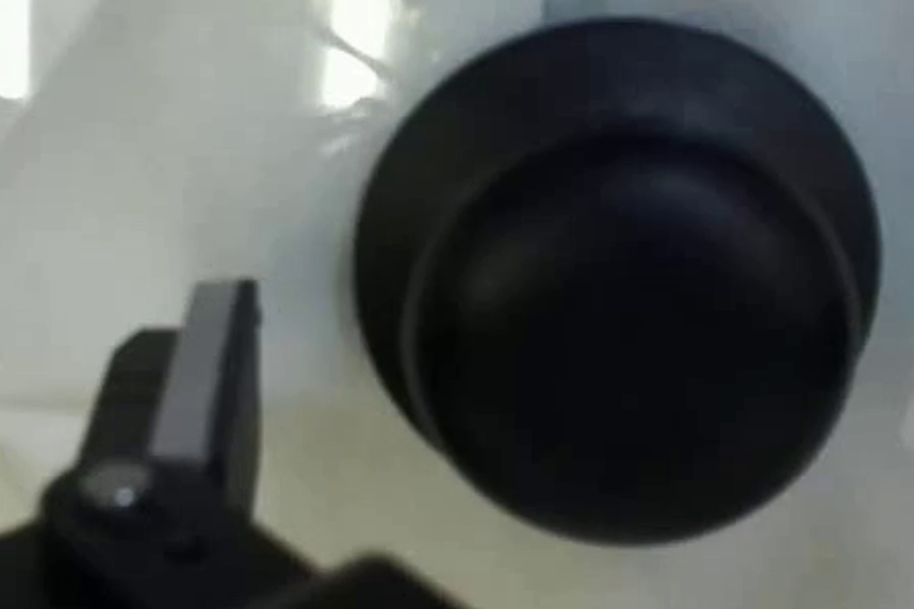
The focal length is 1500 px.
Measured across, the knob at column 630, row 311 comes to 6.7 centimetres.
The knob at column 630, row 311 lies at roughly 17.7 centimetres from the camera.
